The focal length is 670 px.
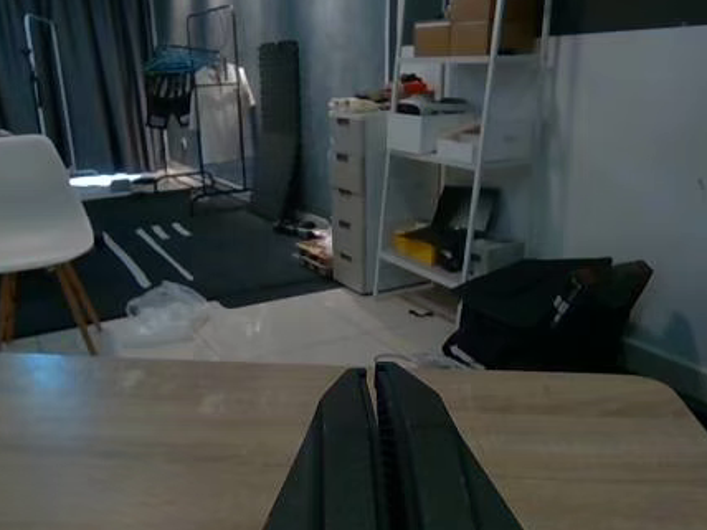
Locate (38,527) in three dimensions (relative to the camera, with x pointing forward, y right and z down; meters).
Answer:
(0.333, -0.164, 0.137)

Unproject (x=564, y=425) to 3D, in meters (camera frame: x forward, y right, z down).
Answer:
(0.437, 0.135, 0.103)

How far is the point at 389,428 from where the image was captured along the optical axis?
0.088m

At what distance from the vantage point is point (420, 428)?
85 millimetres

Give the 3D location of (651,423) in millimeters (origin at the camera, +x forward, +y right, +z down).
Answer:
(446, 192, 103)

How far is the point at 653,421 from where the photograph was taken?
0.448 m

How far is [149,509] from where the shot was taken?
1.148 ft

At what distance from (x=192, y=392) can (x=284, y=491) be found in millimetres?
406

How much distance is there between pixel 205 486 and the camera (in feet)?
1.212

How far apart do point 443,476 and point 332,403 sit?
0.070 ft

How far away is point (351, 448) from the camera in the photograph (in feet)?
0.271

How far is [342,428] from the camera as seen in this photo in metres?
0.087

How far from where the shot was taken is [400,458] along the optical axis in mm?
81

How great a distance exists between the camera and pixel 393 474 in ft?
0.265
